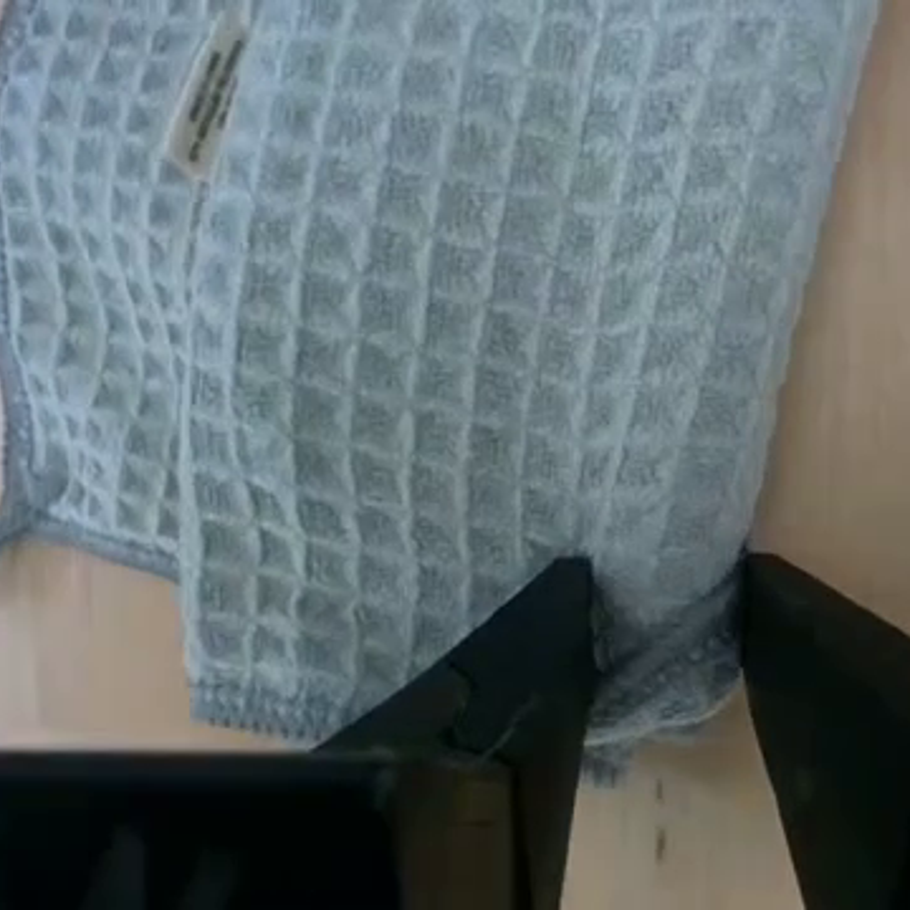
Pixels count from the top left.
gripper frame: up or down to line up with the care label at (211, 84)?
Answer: Up
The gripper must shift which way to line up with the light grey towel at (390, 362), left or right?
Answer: Left
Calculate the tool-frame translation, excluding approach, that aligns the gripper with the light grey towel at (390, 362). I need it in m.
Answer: Left by 0.037 m; up by 0.029 m
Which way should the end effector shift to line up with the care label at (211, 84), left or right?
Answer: Left
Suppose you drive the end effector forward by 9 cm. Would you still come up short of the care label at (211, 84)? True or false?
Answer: False
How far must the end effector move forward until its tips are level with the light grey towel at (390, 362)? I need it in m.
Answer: Around 0.016 m
